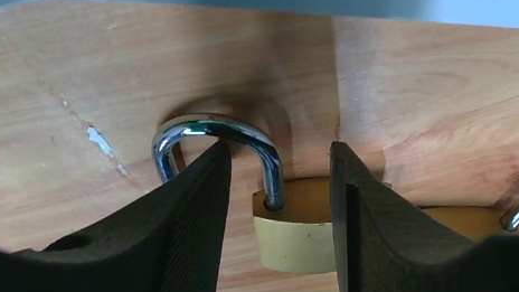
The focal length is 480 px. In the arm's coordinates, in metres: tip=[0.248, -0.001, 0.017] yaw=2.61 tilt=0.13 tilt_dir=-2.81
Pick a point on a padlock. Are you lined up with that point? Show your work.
Padlock: at (292, 204)
Going straight down, the gripper lands at: (280, 153)
Gap right in the picture ~ 0.003 m
Gap up in the picture ~ -0.023 m
Picture right, in the arm's axes = (cos(yaw), sin(yaw)) = (cos(2.61), sin(2.61)) = (-0.862, 0.507)
Picture up, in the arm's axes = (-sin(yaw), cos(yaw)) = (-0.507, -0.862)
Move = gap right * picture right + gap up * picture up = 0.003 * (-0.862, 0.507) + (-0.023) * (-0.507, -0.862) = (0.009, 0.021) m
New position = tip + move = (0.248, -0.001) + (0.009, 0.021) = (0.257, 0.020) m
Length of the move = sqrt(0.009**2 + 0.021**2) = 0.023 m
Lined up (within 0.02 m)? 0.023 >= 0.02, so no
